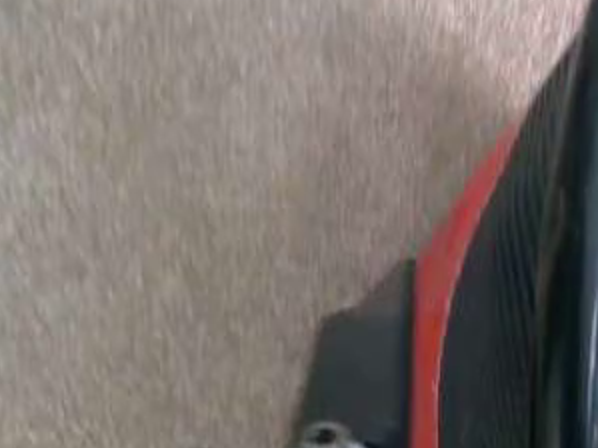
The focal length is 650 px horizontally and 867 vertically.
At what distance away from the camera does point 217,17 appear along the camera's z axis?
34.0 cm

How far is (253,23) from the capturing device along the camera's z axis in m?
0.341

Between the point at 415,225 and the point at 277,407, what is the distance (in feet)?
0.319

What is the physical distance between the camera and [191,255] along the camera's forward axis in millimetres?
323

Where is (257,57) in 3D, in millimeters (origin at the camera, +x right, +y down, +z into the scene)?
(-19, -61, 339)

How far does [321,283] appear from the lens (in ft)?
1.064

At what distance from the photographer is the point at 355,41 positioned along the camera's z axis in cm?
34.3

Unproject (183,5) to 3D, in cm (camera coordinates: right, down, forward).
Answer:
(-5.4, -7.8, 34.0)

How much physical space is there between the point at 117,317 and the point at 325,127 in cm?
11.9

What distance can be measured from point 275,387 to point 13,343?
11.5 cm

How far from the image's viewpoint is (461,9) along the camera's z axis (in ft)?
1.148

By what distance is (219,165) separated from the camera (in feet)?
1.083

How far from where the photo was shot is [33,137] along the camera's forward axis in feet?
1.073

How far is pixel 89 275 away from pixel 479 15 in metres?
0.219

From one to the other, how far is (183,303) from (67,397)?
0.191 ft

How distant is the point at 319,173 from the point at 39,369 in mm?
143

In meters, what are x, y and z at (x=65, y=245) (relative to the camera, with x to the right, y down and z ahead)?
(-0.104, 0.008, 0.321)

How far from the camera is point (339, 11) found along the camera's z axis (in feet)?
1.131
